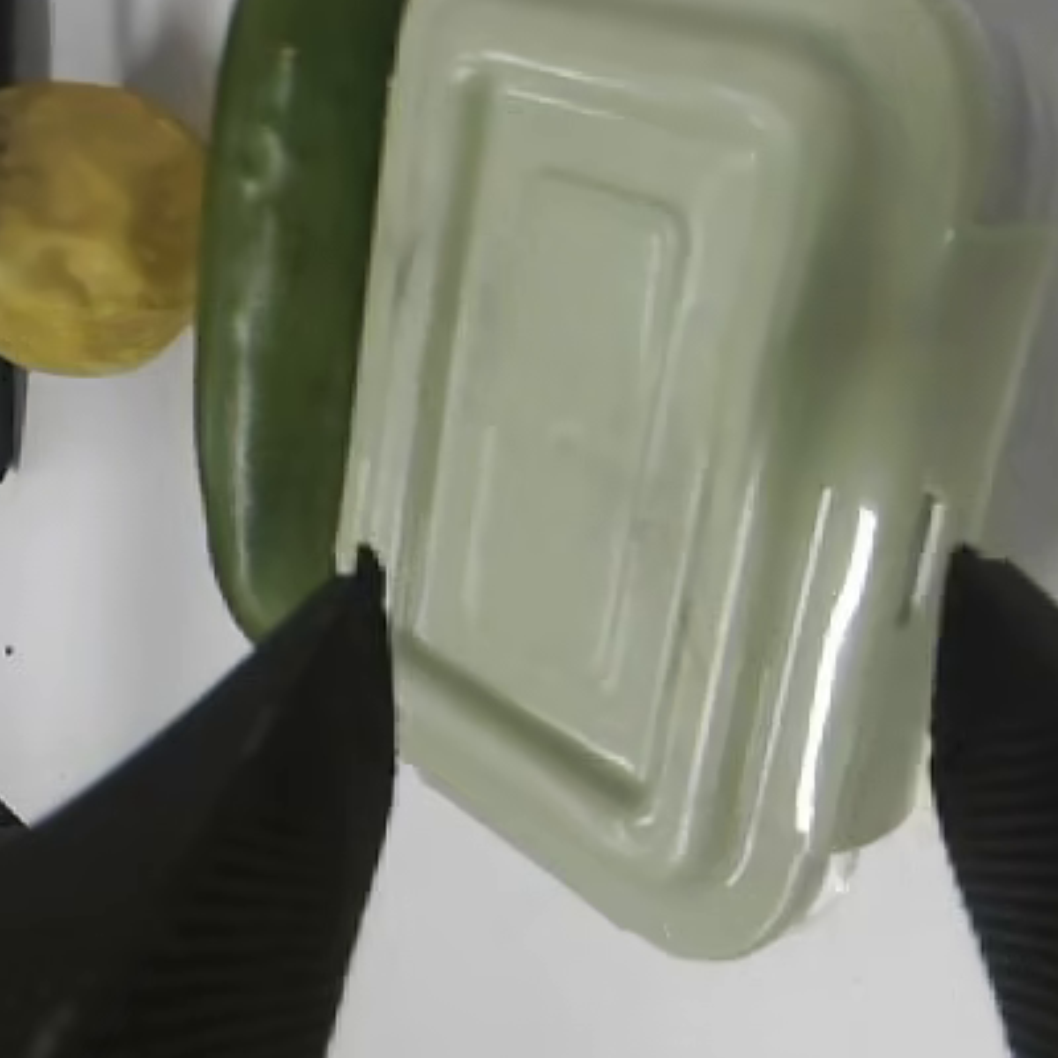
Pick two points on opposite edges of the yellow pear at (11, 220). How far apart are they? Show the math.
True span ~ 6.3 cm
Edges: (11, 85), (11, 361)
Span in pixels = 361 - 85 = 276 px
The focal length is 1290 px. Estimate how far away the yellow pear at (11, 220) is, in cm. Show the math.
Depth = focal length * true span / span in pixels = 1290 * 6.3 / 276 = 29.4 cm
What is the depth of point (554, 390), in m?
0.18
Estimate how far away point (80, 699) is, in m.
0.42
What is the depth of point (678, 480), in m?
0.17
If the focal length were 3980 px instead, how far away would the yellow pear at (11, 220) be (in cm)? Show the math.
Depth = focal length * true span / span in pixels = 3980 * 6.3 / 276 = 90.8 cm
